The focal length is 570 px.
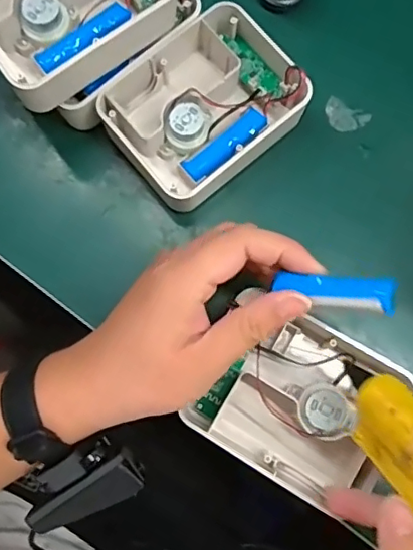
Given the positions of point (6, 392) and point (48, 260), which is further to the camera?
point (48, 260)

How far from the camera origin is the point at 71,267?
1.352ft

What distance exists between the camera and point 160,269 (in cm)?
31.1

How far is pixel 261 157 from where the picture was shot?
1.372ft

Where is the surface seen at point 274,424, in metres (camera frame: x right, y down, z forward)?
(0.046, 0.101, 0.388)

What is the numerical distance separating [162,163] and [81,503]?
234 millimetres

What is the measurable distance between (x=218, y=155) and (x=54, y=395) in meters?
0.19

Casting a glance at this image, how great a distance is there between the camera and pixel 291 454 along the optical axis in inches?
15.12

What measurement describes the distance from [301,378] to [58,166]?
0.24 meters

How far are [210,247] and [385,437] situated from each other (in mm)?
131

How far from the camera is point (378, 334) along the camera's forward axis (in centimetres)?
40.8

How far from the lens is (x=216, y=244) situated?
0.30 metres

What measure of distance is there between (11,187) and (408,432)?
1.066 feet

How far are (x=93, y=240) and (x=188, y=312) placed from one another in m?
0.14

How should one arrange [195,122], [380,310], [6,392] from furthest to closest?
[195,122] → [6,392] → [380,310]

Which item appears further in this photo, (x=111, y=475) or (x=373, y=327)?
(x=373, y=327)

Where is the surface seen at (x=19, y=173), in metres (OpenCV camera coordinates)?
(-0.145, -0.079, 0.434)

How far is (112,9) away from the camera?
36.7 centimetres

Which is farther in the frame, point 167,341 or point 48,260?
point 48,260

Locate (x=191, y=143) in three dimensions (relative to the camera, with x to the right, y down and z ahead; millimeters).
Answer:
(-11, -94, 399)

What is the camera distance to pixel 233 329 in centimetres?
31.1

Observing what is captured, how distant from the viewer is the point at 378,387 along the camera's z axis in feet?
1.00

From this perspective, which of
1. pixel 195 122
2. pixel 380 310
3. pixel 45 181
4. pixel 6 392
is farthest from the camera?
pixel 45 181
